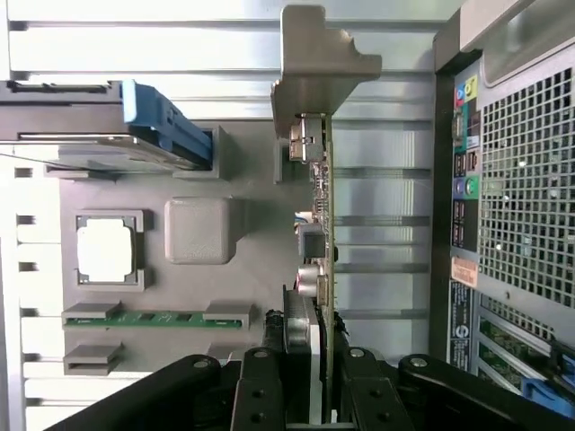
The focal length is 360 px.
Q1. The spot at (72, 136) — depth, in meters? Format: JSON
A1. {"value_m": 0.138}

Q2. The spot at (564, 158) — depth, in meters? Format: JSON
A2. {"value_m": 0.163}

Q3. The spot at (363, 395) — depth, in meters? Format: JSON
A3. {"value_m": 0.084}

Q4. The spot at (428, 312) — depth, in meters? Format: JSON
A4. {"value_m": 0.290}

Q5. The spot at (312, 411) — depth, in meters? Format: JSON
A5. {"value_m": 0.115}

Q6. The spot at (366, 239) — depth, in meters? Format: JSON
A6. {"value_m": 0.294}

